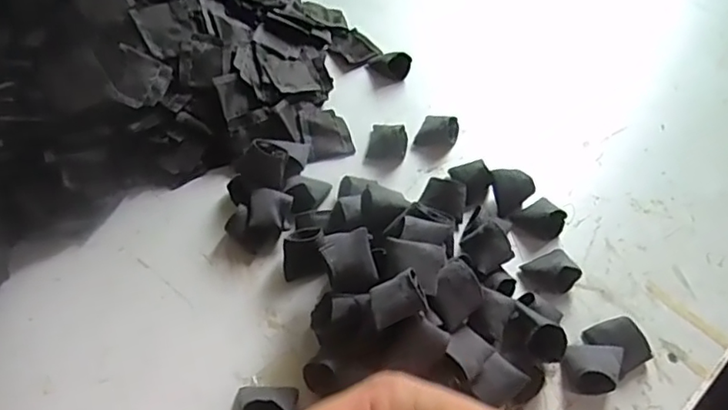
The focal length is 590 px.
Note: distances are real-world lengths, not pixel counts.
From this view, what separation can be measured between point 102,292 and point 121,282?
16 mm

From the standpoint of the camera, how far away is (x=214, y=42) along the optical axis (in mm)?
559

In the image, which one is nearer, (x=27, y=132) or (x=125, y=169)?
(x=27, y=132)

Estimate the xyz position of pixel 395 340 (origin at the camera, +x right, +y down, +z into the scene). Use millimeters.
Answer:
(21, 89, 389)

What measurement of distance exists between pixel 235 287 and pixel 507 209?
0.25m

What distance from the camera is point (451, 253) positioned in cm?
50.7

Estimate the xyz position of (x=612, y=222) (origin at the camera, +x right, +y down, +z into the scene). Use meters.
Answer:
(0.230, 0.016, 0.545)

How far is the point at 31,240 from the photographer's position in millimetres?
472

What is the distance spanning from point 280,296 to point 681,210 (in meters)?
0.38

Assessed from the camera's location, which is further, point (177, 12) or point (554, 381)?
point (177, 12)

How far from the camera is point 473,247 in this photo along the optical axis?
0.49 metres

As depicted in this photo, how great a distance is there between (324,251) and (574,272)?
217 millimetres

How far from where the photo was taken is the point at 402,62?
2.111 ft

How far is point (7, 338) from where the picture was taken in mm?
443

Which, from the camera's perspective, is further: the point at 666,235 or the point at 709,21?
the point at 709,21

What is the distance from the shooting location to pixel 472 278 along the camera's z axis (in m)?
0.43

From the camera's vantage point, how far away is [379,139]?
0.58m

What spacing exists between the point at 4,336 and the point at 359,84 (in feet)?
1.32

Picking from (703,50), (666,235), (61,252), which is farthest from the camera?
(703,50)

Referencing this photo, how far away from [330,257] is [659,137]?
1.296 feet

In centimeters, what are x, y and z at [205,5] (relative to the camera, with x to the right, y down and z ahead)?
(-15.5, -19.5, 57.8)

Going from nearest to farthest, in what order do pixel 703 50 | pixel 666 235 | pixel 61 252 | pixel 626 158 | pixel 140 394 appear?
pixel 140 394 → pixel 61 252 → pixel 666 235 → pixel 626 158 → pixel 703 50

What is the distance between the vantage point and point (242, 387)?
43.2cm
